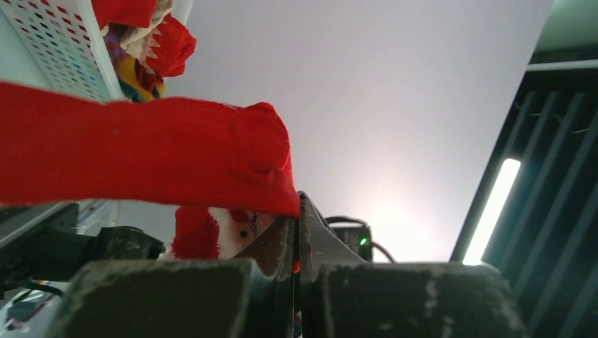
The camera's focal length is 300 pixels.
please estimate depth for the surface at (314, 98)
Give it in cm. 71.9 cm
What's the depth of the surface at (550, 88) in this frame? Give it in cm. 184.6 cm
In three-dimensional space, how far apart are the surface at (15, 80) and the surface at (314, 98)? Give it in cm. 52.9 cm
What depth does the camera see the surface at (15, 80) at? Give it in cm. 31.2 cm
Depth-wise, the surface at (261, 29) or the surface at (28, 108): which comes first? the surface at (28, 108)
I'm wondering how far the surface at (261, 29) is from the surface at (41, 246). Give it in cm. 54.7 cm
